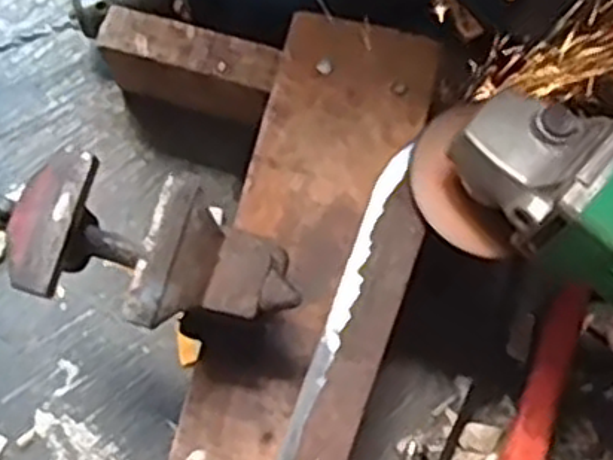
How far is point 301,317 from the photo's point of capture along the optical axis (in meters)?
0.45

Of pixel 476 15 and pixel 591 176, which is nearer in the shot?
pixel 591 176

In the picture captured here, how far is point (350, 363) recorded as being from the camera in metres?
0.44

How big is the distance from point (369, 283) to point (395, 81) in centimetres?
10.5

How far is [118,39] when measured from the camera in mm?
500

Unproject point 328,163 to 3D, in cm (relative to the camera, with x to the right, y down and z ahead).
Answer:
(1.1, -3.3, 45.8)

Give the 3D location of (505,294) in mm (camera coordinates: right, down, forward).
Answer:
(121, 39, 568)

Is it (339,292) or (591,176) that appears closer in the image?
(591,176)

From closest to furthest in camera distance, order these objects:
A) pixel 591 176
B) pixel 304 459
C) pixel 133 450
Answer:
1. pixel 591 176
2. pixel 304 459
3. pixel 133 450

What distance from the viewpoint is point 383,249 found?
0.45 metres

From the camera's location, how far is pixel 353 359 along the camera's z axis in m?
0.44

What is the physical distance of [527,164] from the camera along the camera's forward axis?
406 millimetres

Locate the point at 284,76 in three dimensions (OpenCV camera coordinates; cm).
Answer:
(-1.1, -7.8, 46.6)

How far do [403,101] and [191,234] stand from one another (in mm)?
149

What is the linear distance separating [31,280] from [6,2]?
28.7 cm

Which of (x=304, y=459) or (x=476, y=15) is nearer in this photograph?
(x=304, y=459)

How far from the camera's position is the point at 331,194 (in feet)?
1.50

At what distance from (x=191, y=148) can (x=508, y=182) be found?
23.1 cm

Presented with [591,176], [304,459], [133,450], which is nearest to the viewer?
[591,176]

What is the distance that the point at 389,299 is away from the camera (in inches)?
17.55

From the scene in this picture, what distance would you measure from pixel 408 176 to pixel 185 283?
139mm

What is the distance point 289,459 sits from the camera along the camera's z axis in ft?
1.40

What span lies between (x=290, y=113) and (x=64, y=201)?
138mm
